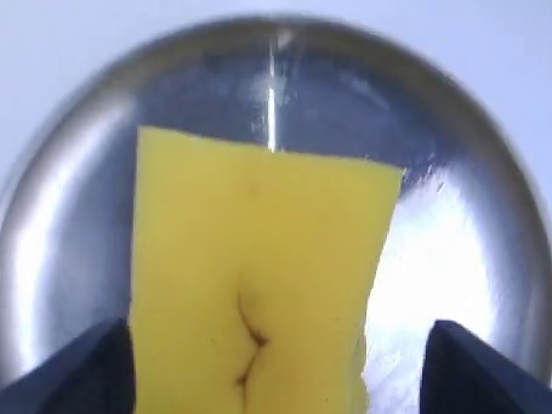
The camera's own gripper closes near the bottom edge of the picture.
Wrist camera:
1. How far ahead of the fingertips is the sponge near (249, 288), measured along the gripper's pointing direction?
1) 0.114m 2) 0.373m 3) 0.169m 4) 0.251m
1) 0.114m
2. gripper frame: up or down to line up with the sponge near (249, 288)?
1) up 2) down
2) down
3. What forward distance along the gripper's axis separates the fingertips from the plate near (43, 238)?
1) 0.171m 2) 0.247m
1) 0.171m
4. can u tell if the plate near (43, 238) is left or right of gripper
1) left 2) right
1) left
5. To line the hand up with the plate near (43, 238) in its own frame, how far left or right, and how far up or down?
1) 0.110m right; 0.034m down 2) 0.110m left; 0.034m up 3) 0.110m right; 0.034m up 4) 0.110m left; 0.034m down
4) 0.110m left; 0.034m down
